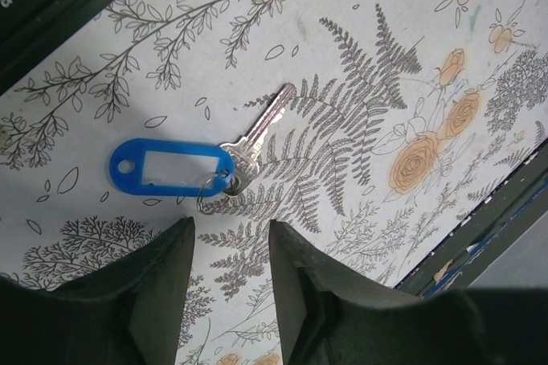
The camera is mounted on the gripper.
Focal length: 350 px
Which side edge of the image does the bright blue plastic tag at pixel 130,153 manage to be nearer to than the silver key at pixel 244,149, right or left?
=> Left.
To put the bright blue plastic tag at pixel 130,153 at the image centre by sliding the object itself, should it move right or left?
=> Right.
